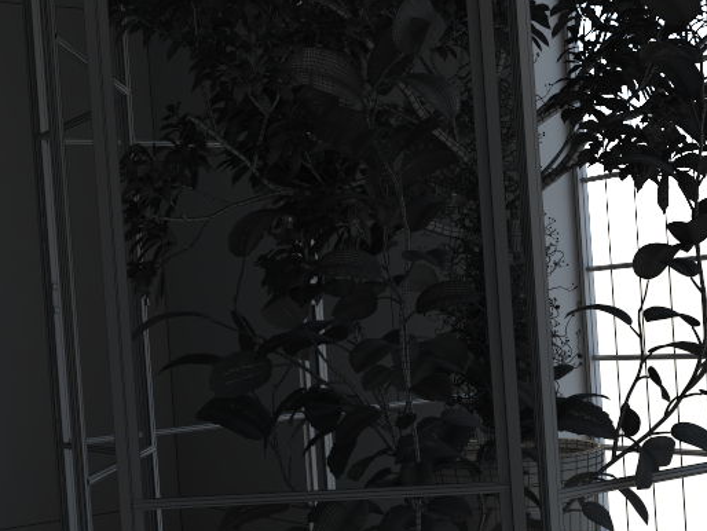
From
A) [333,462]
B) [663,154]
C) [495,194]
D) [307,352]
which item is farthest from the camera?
[307,352]

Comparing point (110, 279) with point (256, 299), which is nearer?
point (110, 279)

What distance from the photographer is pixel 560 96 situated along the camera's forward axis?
132 inches

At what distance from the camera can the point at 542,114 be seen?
3749 mm

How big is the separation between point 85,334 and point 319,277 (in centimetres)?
526

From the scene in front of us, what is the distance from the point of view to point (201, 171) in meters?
8.07

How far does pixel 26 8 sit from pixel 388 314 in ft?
9.21

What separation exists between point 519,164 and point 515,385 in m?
0.44

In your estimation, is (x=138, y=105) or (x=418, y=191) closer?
(x=418, y=191)

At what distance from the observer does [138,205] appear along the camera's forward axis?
306 cm

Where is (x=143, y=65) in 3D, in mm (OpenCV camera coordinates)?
(-1475, -1405, 8582)

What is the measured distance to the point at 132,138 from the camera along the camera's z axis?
374 centimetres

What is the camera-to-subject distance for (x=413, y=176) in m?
3.39

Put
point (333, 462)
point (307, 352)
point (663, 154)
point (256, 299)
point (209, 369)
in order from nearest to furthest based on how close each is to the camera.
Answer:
point (663, 154) < point (333, 462) < point (307, 352) < point (256, 299) < point (209, 369)

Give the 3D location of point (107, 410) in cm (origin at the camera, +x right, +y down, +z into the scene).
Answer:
(-168, 99, 819)

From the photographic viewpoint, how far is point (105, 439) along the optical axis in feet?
14.7

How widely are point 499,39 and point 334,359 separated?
404 cm

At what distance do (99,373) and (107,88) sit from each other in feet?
19.3

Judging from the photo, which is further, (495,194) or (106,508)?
(106,508)

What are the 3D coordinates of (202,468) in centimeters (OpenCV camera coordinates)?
(-102, 138, 820)

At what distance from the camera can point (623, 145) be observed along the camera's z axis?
306 centimetres

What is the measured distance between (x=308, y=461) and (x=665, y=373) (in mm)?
1688

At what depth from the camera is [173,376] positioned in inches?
334
